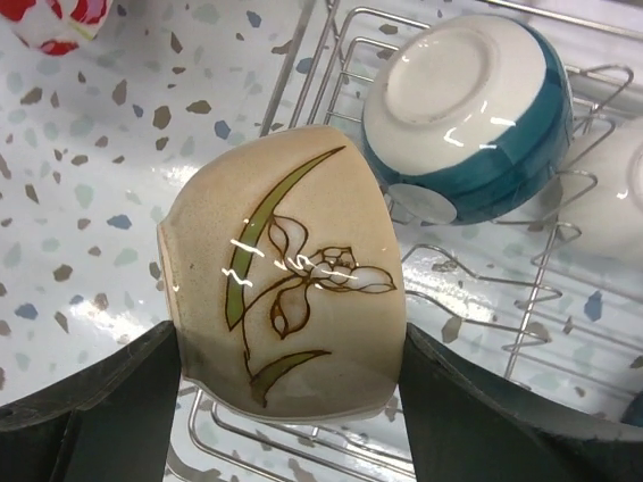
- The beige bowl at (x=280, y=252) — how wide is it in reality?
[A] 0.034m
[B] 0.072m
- [B] 0.072m
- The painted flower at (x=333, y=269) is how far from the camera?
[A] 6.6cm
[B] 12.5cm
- [B] 12.5cm
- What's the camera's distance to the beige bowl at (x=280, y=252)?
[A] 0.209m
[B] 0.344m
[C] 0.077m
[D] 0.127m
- [D] 0.127m
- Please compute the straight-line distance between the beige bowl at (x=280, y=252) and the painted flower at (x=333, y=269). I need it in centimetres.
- 1.6cm
